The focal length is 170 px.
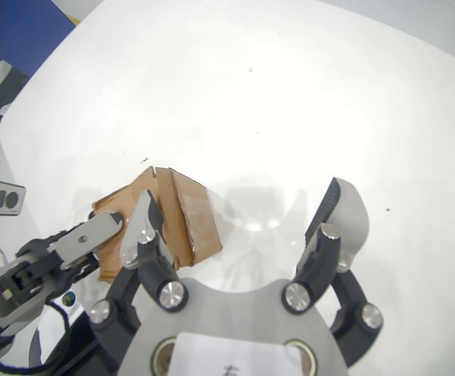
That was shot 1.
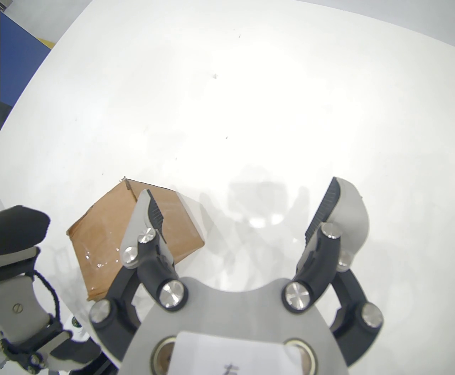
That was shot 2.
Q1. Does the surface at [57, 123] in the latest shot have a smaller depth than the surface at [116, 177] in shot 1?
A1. Nope

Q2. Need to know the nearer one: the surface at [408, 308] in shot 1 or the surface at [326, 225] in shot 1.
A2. The surface at [326, 225] in shot 1

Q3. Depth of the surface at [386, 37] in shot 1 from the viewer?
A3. ~227mm

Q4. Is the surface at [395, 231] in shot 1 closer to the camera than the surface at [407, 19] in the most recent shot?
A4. Yep

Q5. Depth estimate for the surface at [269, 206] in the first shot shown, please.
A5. ~200mm

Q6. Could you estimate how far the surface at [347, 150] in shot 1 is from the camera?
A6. ~200mm

